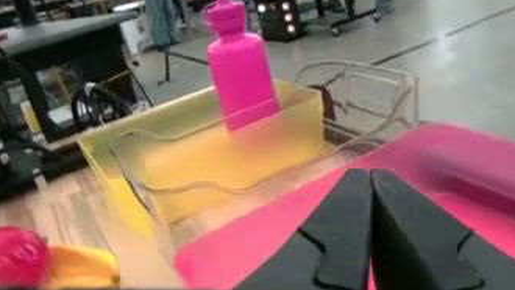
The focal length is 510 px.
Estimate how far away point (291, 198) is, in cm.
38.3
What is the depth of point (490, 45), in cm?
384.2
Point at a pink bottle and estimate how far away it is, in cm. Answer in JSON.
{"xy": [237, 55], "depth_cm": 60.8}
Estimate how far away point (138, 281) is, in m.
0.431
